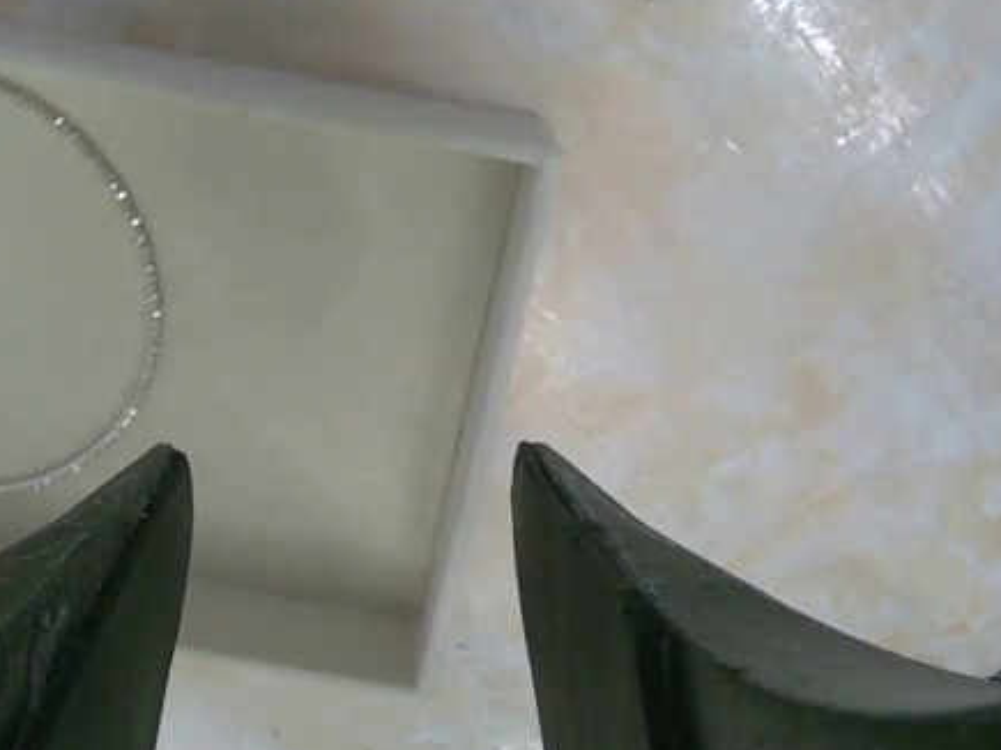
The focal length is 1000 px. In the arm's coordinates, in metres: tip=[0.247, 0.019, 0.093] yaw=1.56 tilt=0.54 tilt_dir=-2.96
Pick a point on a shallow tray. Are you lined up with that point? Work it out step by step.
Shallow tray: pixel (493, 366)
Spot straight below the gripper: (398, 296)
Offset right in the picture: about 0.022 m
Offset up in the picture: about -0.016 m
Picture right, in the arm's axes = (cos(yaw), sin(yaw)) = (cos(1.56), sin(1.56)) = (0.011, 1.000)
Picture up, in the arm's axes = (-sin(yaw), cos(yaw)) = (-1.000, 0.011)
Move = offset right * picture right + offset up * picture up = 0.022 * (0.011, 1.000) + (-0.016) * (-1.000, 0.011) = (0.016, 0.022) m
Target = tip + move = (0.247, 0.019) + (0.016, 0.022) = (0.263, 0.041) m
Distance to move = sqrt(0.016^2 + 0.022^2) = 0.027 m
Lined up (within 0.02 m)? 0.027 >= 0.02, so no
